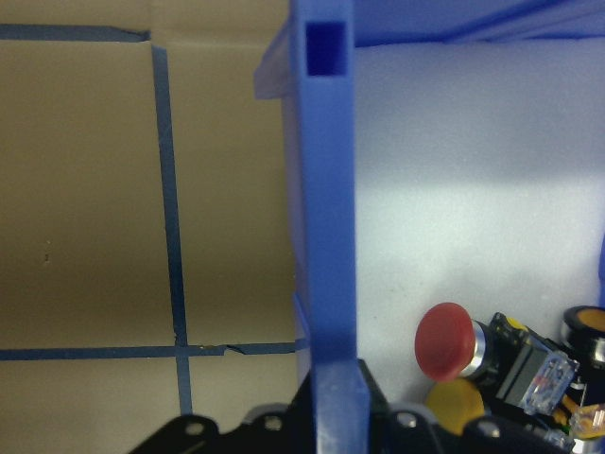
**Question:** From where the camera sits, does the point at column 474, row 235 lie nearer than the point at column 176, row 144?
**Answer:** Yes

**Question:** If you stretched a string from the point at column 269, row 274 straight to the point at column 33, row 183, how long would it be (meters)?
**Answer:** The 3D distance between the point at column 269, row 274 and the point at column 33, row 183 comes to 0.186 meters.

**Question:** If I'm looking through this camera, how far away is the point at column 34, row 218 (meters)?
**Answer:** The distance between the lens and the point at column 34, row 218 is 0.322 meters.

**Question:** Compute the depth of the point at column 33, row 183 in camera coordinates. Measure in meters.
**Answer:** The range from the camera to the point at column 33, row 183 is 0.316 meters.

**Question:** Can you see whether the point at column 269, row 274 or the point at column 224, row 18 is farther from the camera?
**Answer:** Of the pair the point at column 269, row 274 and the point at column 224, row 18, the one farther out is the point at column 269, row 274.

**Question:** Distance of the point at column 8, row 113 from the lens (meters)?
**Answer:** The range from the camera to the point at column 8, row 113 is 0.303 meters.

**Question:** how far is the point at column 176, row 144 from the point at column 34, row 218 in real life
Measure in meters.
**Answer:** In the real scene, the point at column 34, row 218 and the point at column 176, row 144 are separated by 0.119 meters, point to point.

